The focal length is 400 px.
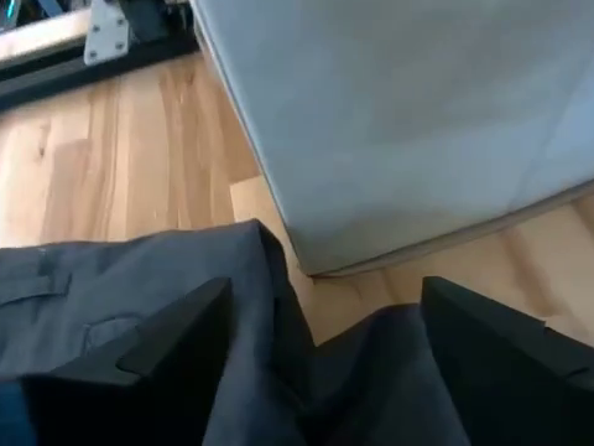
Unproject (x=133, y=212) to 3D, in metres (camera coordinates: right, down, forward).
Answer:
(-0.135, -0.009, 0.328)

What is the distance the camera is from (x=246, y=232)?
0.198 meters

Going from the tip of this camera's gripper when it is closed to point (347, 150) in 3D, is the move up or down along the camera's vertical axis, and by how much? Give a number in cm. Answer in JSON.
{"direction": "up", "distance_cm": 5.1}

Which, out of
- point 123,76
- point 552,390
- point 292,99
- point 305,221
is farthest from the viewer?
point 123,76

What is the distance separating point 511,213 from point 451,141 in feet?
0.350

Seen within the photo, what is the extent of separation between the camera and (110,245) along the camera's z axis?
246 mm

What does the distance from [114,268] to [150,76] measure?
285mm

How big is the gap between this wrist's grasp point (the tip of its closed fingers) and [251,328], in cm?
6.0

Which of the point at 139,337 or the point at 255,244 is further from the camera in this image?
the point at 255,244

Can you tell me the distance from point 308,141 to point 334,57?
0.036 meters

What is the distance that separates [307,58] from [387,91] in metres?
0.036

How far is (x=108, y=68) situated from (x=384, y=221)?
1.229 feet

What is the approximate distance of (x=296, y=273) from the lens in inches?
10.70

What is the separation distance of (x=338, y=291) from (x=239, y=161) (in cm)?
14.6

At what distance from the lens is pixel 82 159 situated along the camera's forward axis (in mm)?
375

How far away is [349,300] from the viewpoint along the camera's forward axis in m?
0.255

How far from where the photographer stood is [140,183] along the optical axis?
345mm

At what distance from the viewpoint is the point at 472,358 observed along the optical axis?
0.267ft

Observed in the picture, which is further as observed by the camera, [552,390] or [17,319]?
[17,319]

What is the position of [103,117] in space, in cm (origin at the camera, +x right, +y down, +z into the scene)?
(-19.7, -10.8, 40.6)

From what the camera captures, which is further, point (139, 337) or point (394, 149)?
point (394, 149)

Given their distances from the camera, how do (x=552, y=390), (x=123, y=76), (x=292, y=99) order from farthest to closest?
(x=123, y=76) → (x=292, y=99) → (x=552, y=390)

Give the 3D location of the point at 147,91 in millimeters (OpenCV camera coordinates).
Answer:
(-156, -138, 418)

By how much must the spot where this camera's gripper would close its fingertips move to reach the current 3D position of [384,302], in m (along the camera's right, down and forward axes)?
(0.045, 0.030, 0.141)

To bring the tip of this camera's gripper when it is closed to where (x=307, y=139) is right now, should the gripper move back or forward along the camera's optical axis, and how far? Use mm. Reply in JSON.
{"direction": "forward", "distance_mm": 53}

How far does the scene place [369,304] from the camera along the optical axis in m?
0.252

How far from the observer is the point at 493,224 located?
0.263 metres
